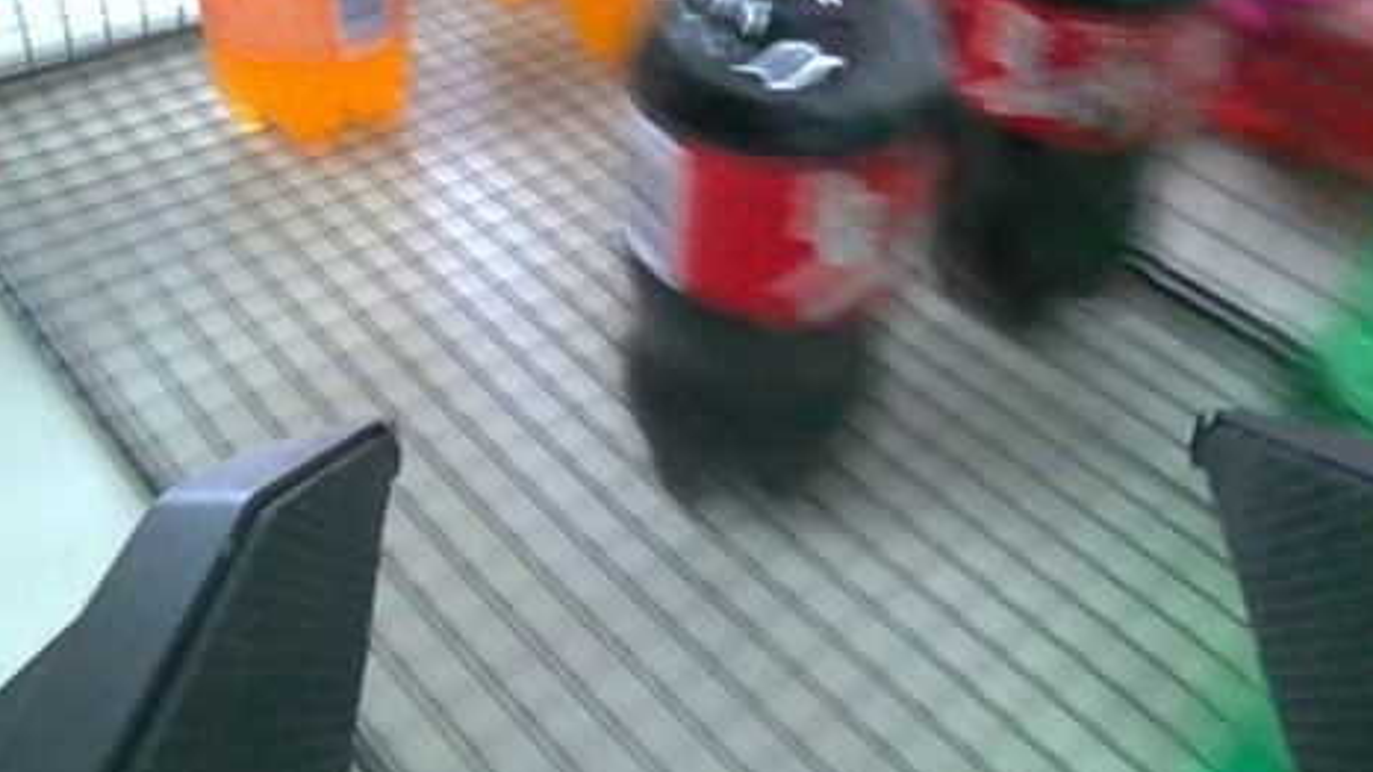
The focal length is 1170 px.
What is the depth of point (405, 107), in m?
0.39
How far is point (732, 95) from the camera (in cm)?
21.7
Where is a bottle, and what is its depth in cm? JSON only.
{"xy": [791, 60], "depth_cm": 21.6}
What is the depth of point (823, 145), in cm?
22.3
